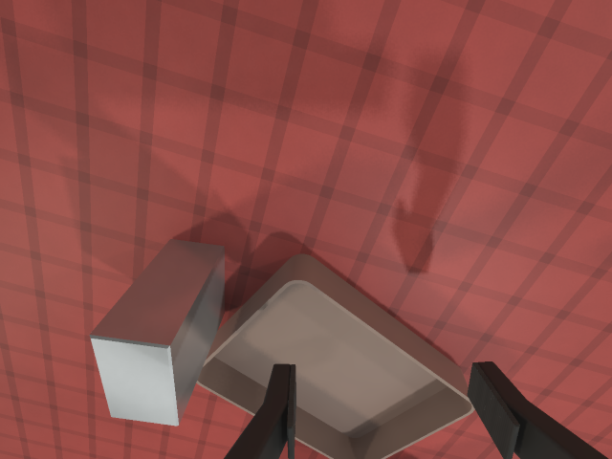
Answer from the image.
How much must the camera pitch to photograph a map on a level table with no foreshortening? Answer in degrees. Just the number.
28
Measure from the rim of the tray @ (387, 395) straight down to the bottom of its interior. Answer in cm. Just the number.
2.1
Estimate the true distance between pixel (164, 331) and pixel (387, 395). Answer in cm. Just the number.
16.4
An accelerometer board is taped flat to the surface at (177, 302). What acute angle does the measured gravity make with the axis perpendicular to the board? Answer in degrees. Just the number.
90
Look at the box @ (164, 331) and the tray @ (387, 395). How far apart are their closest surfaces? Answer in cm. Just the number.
0.5
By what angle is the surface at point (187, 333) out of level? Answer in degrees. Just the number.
90
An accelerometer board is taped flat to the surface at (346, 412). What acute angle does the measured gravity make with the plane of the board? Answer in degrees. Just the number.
90
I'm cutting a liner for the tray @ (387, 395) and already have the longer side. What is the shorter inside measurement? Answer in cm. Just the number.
9.9
